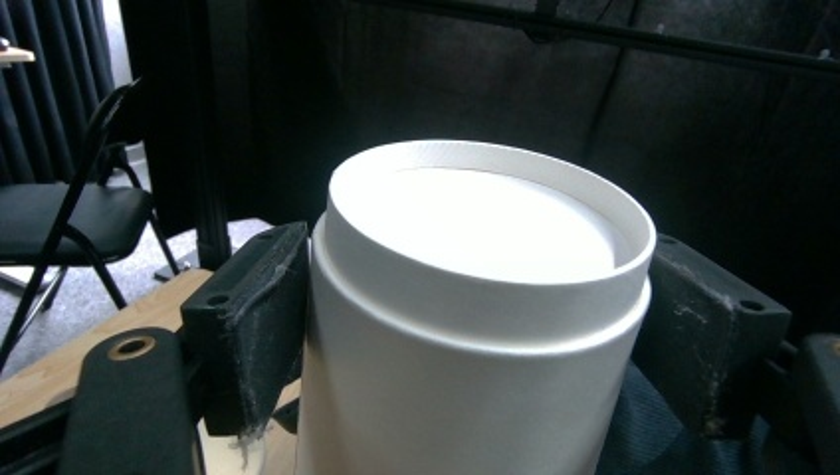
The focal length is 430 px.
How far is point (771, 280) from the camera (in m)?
1.093
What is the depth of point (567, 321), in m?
0.066
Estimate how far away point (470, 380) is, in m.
0.066
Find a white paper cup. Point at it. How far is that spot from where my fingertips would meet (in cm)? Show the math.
Where the fingertips would meet: pixel (456, 267), depth ≈ 11.4 cm
White paper cup: pixel (520, 361), depth ≈ 6.5 cm
Ahead = object depth - fingertip depth = 6.5 - 11.4 = -4.9 cm
Right of the fingertips ≈ 0.6 cm
Down from the fingertips ≈ 1.1 cm
Distance = sqrt(ahead^2 + right^2 + down^2) = sqrt((-4.9)^2 + 0.6^2 + 1.1^2) = 5.1 cm
